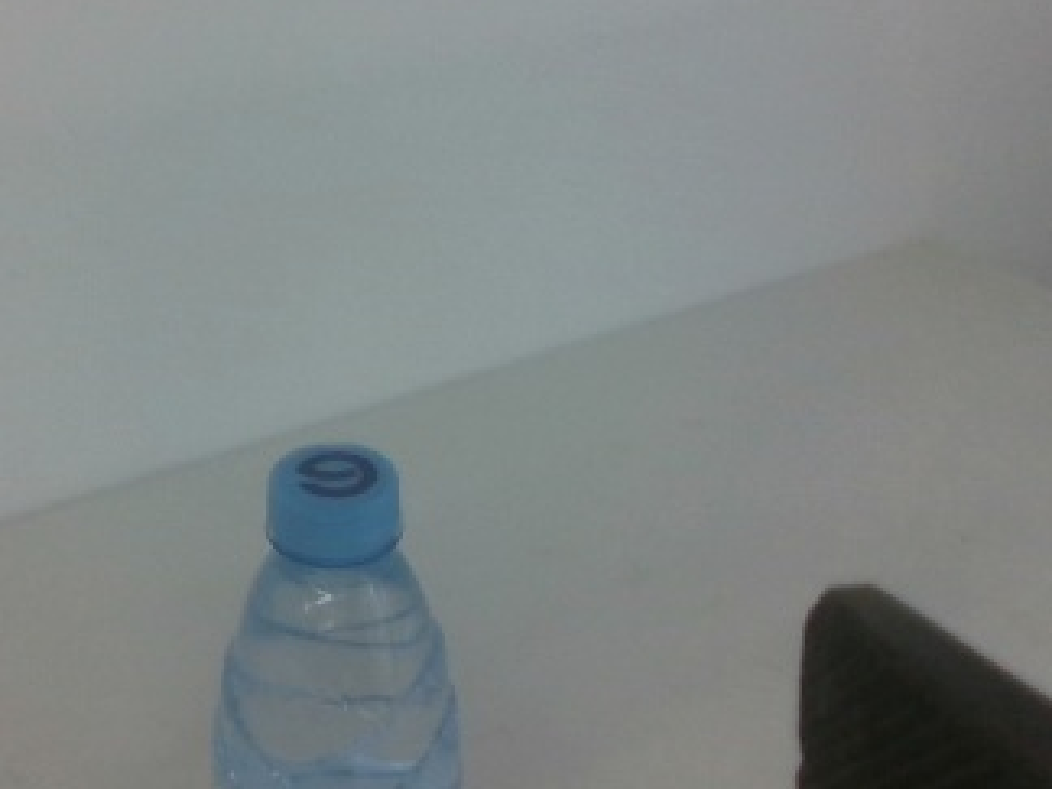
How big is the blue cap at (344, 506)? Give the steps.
Physical size ≈ 2.9 cm
Edges: (271, 506), (397, 506)
Apparent size = 397 − 271 = 126 px
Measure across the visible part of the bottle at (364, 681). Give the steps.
Physical size ≈ 5.8 cm
Edges: (222, 681), (449, 681)
Apparent size = 449 − 222 = 227 px
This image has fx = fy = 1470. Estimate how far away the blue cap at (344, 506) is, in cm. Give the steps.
Distance = focal length × physical size ÷ apparent size = 1470 × 2.9 ÷ 126 = 33.8 cm
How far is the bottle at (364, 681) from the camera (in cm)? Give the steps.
Distance = focal length × physical size ÷ apparent size = 1470 × 5.8 ÷ 227 = 37.6 cm
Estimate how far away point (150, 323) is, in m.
0.63
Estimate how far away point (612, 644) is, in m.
0.55
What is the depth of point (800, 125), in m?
0.78
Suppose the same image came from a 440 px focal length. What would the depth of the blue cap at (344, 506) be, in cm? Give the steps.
Distance = focal length × physical size ÷ apparent size = 440 × 2.9 ÷ 126 = 10.1 cm
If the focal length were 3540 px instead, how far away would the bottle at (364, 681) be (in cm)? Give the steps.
Distance = focal length × physical size ÷ apparent size = 3540 × 5.8 ÷ 227 = 90.4 cm
